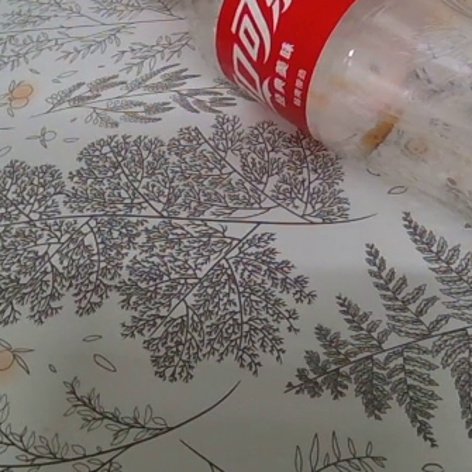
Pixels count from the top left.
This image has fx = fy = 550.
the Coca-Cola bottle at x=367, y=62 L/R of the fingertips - Right.
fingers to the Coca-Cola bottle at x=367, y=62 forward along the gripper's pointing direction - 9.1 cm.
